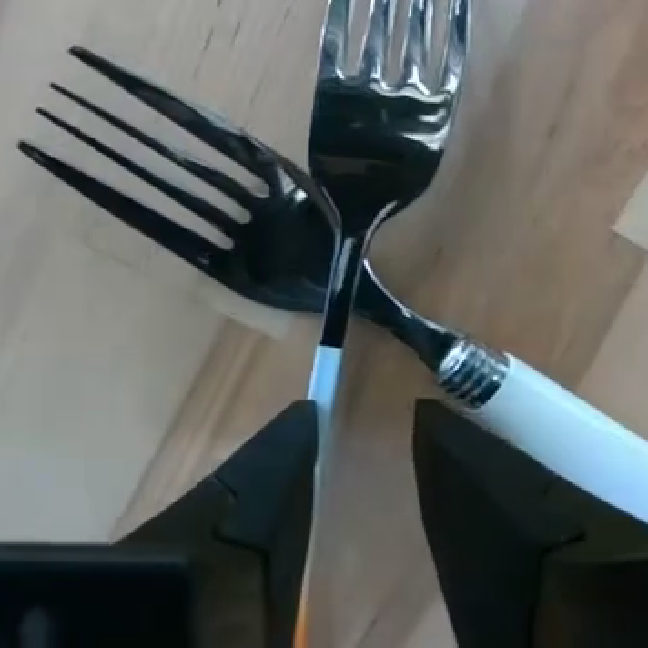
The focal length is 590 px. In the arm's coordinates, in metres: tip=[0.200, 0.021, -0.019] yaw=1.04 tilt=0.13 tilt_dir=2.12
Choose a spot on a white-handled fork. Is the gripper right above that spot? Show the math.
White-handled fork: at (585, 448)
Spot straight below the gripper: (371, 428)
Gap right in the image ≈ 0.036 m
Gap up in the image ≈ -0.001 m
Image right, in the arm's axes = (cos(yaw), sin(yaw)) = (cos(1.04), sin(1.04)) = (0.506, 0.862)
Image up, in the arm's axes = (-sin(yaw), cos(yaw)) = (-0.862, 0.506)
Move = gap right * image right + gap up * image up = 0.036 * (0.506, 0.862) + (-0.001) * (-0.862, 0.506) = (0.019, 0.031) m
Goal = tip + move = (0.200, 0.021) + (0.019, 0.031) = (0.219, 0.052) m
Length of the move = sqrt(0.019^2 + 0.031^2) = 0.036 m
Lined up (within 0.02 m)? 0.036 >= 0.02, so no
